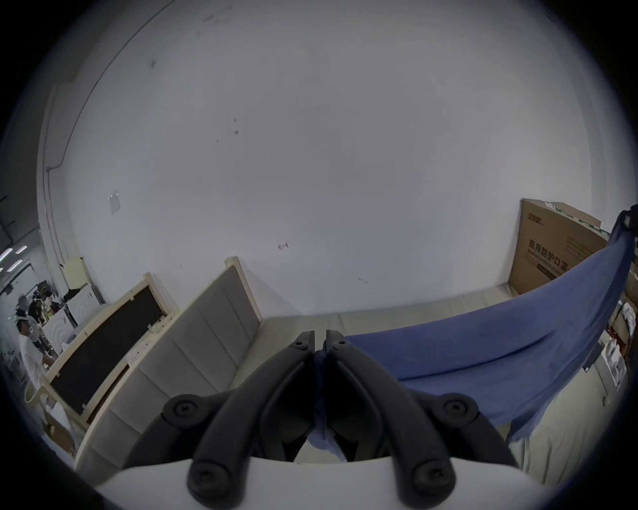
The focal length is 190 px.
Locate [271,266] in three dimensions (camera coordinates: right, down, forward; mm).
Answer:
(-223, 49, 872)

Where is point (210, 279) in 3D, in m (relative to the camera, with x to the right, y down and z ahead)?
(-0.618, 0.133, 0.953)

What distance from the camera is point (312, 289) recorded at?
2.935ft

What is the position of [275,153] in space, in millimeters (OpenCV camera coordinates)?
(-171, -403, 664)

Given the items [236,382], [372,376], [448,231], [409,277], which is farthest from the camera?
[409,277]

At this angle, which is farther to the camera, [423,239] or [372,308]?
[372,308]

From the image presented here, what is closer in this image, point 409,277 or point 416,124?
point 416,124

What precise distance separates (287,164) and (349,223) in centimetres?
34.0

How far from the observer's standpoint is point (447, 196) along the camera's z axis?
64.3cm

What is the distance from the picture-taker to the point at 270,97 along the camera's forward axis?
56.3 centimetres

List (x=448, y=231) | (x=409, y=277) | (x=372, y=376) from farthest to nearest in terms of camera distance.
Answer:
(x=409, y=277)
(x=448, y=231)
(x=372, y=376)

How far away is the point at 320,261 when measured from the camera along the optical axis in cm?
83.2

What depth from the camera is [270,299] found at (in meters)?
0.954

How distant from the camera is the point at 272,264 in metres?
0.866

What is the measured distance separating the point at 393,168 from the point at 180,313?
0.923 meters

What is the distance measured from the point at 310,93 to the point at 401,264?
0.806 metres

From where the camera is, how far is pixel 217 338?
617 mm

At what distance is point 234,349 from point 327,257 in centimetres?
57.7

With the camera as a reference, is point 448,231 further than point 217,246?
No

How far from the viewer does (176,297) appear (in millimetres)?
1071

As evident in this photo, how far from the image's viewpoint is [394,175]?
0.646 m

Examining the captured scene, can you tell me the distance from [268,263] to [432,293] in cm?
81.3

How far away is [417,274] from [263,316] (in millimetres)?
832
